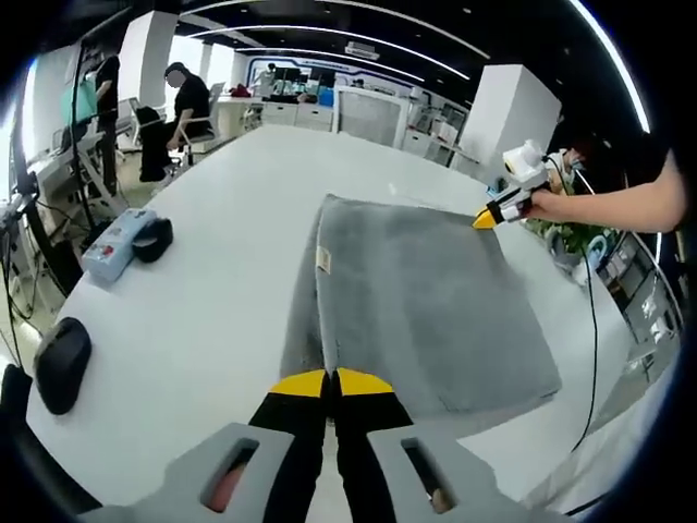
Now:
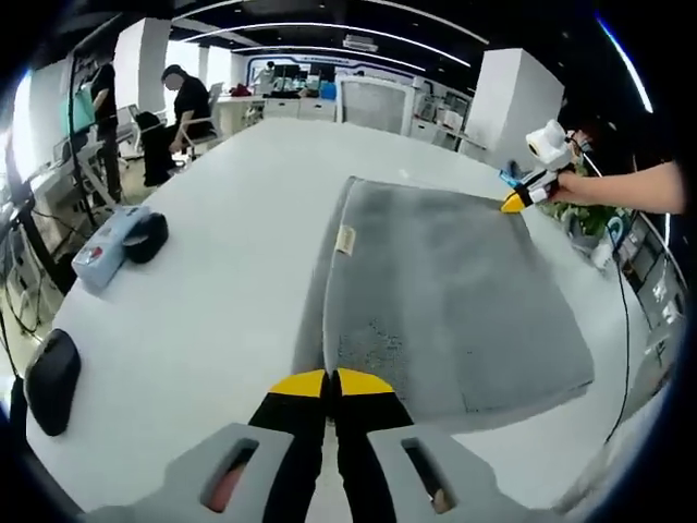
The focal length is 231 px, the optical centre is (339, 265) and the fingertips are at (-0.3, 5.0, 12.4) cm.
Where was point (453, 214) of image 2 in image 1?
[425, 230]
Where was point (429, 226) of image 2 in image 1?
[402, 242]
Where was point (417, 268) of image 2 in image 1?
[393, 280]
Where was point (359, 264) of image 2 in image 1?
[337, 279]
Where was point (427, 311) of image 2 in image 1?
[401, 324]
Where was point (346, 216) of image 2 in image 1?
[322, 234]
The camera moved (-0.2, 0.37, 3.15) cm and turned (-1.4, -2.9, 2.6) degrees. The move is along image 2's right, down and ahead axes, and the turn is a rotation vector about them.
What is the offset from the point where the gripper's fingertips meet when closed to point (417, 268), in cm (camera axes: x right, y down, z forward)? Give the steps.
Same point in image 1: (393, 280)
Lens distortion: too large to triangulate
Estimated depth ≈ 21.1 cm
Right of the camera ≈ 7.4 cm
Down from the camera ≈ 0.3 cm
From the fingertips = (right, down, depth) - fingertips = (7.4, 0.3, 21.1) - (-0.3, 5.0, 12.4) = (7.7, -4.7, 8.7) cm
Between the fingers? no
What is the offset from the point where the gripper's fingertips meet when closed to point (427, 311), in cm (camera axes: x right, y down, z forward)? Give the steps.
Same point in image 1: (401, 324)
Lens distortion: too large to triangulate
Estimated depth ≈ 17.8 cm
Right of the camera ≈ 7.3 cm
Down from the camera ≈ 3.8 cm
From the fingertips = (right, down, depth) - fingertips = (7.3, 3.8, 17.8) - (-0.3, 5.0, 12.4) = (7.6, -1.2, 5.4) cm
Between the fingers? no
